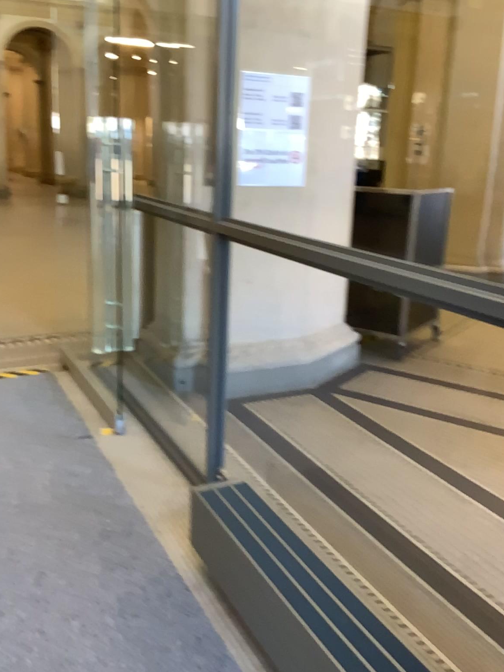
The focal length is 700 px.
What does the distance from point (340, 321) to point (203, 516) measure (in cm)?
265

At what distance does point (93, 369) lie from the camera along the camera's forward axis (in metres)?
4.46

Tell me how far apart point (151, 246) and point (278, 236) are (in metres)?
2.19

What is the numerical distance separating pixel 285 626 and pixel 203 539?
1.80ft

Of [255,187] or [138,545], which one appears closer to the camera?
[138,545]

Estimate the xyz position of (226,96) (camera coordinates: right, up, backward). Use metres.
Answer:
(-0.09, 0.84, -2.43)

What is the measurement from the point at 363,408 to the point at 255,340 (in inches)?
29.4

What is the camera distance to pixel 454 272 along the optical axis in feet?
5.10

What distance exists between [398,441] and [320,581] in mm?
1824

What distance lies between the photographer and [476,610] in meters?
2.29

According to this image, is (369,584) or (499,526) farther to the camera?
(499,526)

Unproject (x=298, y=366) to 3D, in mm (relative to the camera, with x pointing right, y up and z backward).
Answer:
(284, -187, -4320)

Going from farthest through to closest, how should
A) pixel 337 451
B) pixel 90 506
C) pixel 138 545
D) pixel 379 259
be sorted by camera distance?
1. pixel 337 451
2. pixel 90 506
3. pixel 138 545
4. pixel 379 259

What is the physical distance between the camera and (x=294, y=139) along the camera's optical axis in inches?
157

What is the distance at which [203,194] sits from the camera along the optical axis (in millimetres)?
3624

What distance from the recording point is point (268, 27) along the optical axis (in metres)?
3.76

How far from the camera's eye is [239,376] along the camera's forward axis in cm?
414

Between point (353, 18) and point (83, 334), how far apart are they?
108 inches

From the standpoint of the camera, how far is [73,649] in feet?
6.67

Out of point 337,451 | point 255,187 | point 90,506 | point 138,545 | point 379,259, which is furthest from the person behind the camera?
point 255,187

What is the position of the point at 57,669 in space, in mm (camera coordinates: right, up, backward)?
(-534, -914, -1960)

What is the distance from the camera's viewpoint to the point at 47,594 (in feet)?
7.45

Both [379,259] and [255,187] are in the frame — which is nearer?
[379,259]
